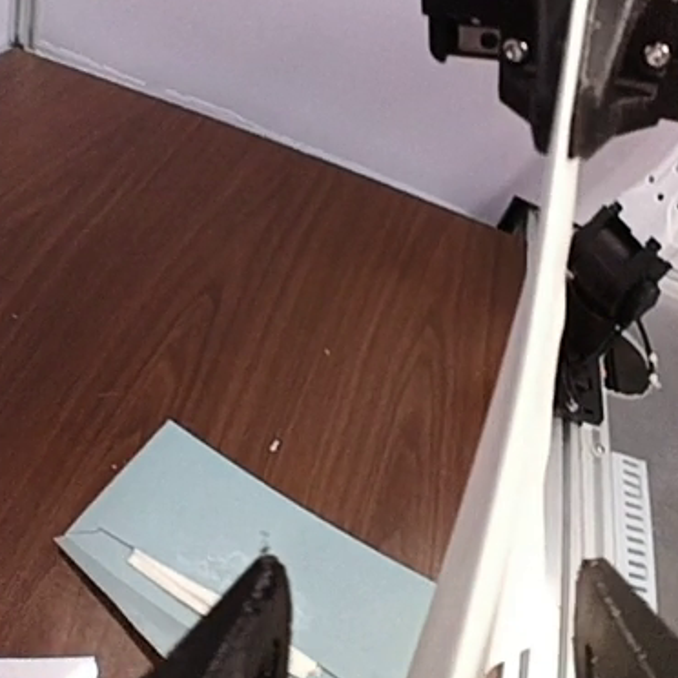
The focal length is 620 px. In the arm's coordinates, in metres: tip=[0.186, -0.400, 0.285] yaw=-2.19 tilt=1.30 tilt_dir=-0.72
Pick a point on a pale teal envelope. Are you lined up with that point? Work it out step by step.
Pale teal envelope: pixel (181, 503)
Spot straight below the gripper: below the image
Offset right in the image ≈ -0.068 m
Offset up in the image ≈ 0.131 m
Image right, in the arm's axes = (cos(yaw), sin(yaw)) = (cos(-2.19), sin(-2.19)) = (-0.580, -0.814)
Image up, in the arm's axes = (-sin(yaw), cos(yaw)) = (0.814, -0.580)
Move = offset right × image right + offset up × image up = -0.068 × (-0.580, -0.814) + 0.131 × (0.814, -0.580) = (0.146, -0.021) m
Goal = tip + move = (0.186, -0.400) + (0.146, -0.021) = (0.332, -0.421) m
Distance to move = √(0.146² + (-0.021)²) = 0.148 m
Lined up (within 0.02 m)? 0.148 ≥ 0.02, so no
